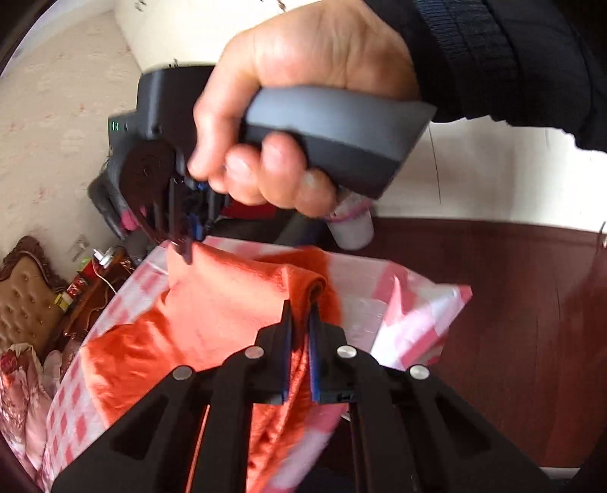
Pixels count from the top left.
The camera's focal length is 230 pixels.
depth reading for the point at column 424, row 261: 90 cm
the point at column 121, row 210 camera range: 103 cm
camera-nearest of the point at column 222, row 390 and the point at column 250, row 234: The point at column 222, row 390
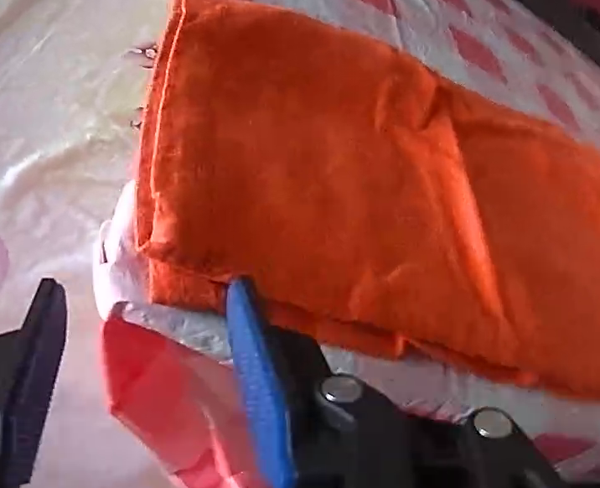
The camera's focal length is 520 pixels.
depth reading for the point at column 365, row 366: 17 cm
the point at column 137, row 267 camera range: 15 cm
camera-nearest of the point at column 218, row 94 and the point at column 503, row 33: The point at column 218, row 94
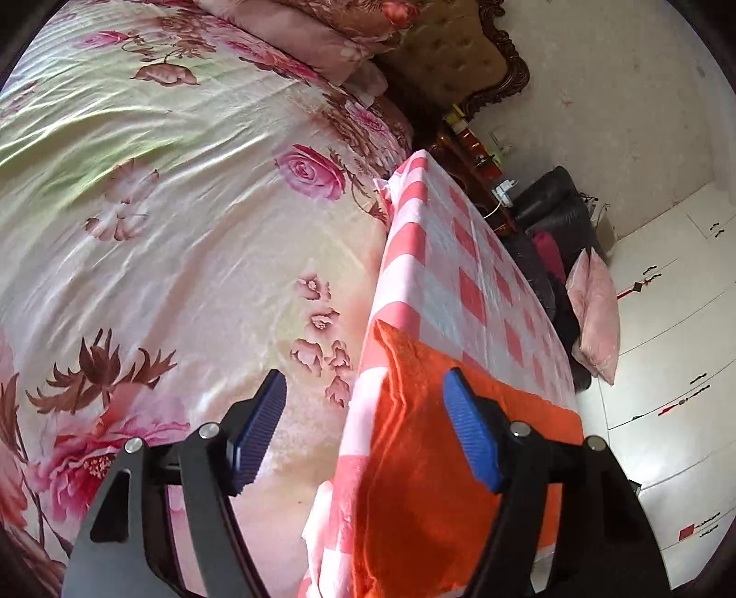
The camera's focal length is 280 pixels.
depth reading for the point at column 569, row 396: 57 cm
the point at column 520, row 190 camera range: 144 cm
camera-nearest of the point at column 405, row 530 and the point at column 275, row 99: The point at column 405, row 530
